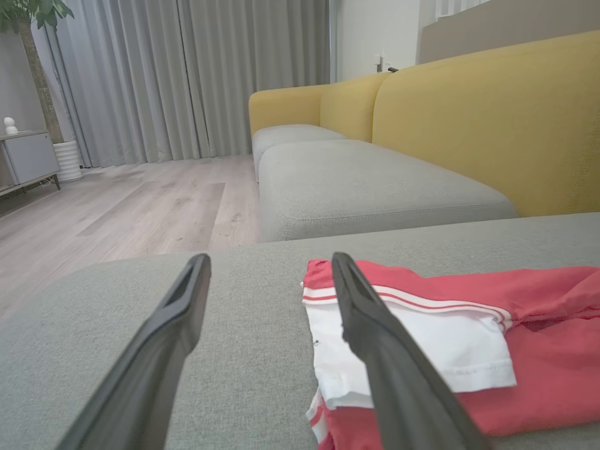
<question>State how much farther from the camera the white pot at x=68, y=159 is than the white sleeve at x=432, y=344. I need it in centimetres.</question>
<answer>244.8</answer>
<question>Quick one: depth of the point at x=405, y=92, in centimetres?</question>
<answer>130.1</answer>
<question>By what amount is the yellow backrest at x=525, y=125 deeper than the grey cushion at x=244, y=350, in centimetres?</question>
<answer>50.8</answer>
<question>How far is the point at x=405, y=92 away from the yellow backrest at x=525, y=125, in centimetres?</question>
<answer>63.9</answer>
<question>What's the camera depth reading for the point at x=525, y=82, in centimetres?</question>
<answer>74.8</answer>
